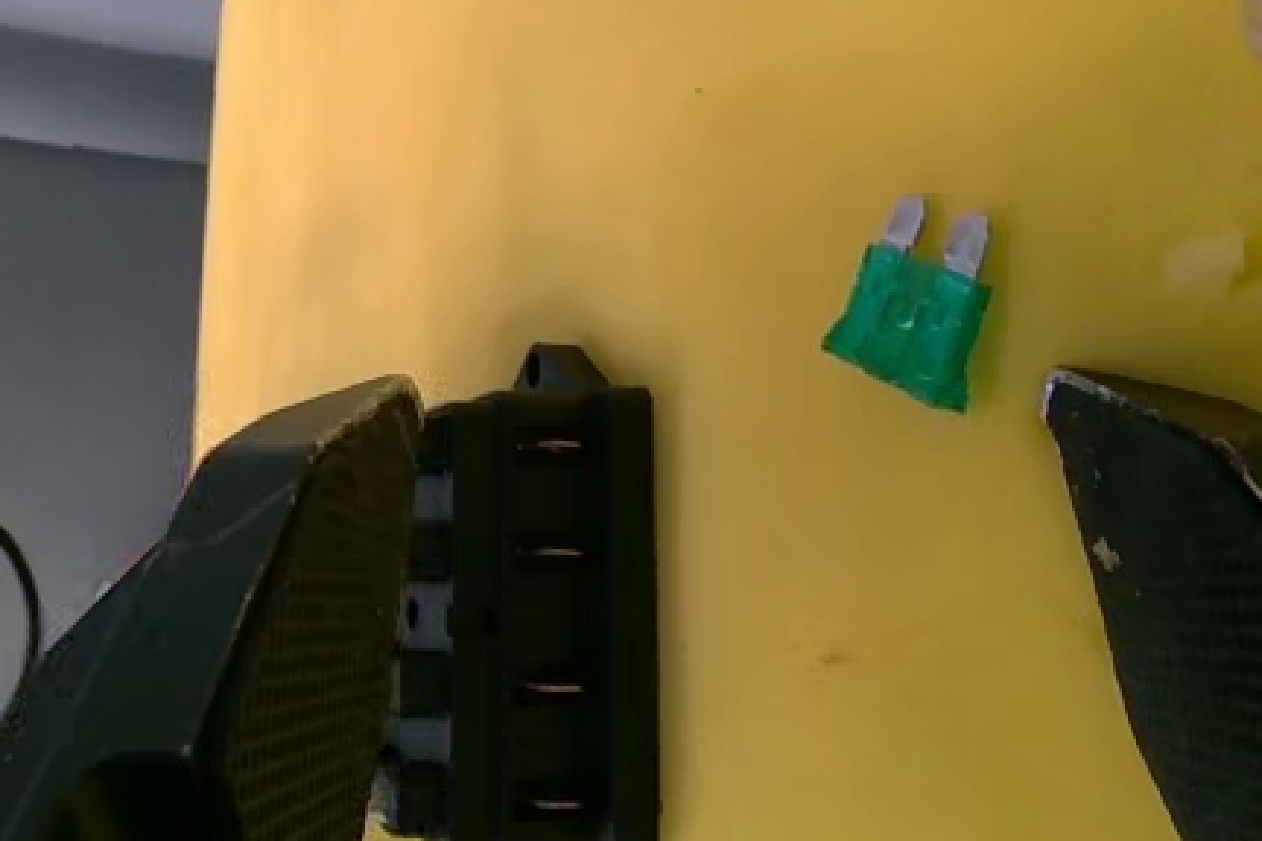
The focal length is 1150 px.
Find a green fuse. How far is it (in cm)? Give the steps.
Position in the image: (909, 322)
Opposite edges: (891, 381), (968, 217)
Apparent size = √((968 − 891)² + (381 − 217)²) = 181 px
Real size ≈ 1.7 cm
Distance = focal length × real size / apparent size = 1150 × 1.7 / 181 = 10.8 cm
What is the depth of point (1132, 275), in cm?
9.2
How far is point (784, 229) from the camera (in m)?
0.130
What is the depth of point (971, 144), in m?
0.108
